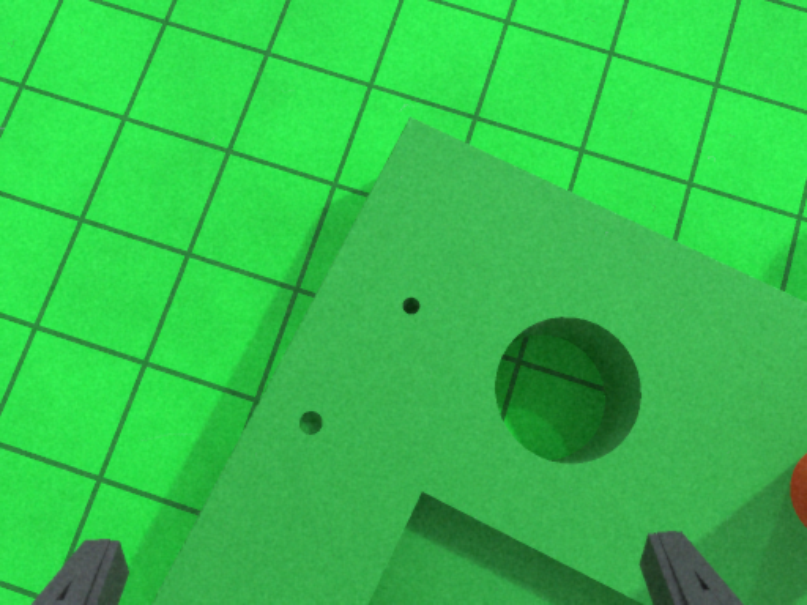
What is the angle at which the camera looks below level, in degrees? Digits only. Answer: 79
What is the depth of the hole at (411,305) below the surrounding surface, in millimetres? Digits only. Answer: 9
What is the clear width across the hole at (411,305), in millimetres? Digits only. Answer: 5
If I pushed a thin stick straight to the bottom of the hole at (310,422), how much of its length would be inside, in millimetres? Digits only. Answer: 5
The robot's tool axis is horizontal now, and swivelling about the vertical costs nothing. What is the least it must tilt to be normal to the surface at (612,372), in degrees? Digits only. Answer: 0
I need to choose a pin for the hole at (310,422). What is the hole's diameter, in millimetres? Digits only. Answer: 7
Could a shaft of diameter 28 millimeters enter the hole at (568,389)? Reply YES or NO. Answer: YES
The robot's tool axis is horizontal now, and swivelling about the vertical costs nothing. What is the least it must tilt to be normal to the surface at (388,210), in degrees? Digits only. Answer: 90
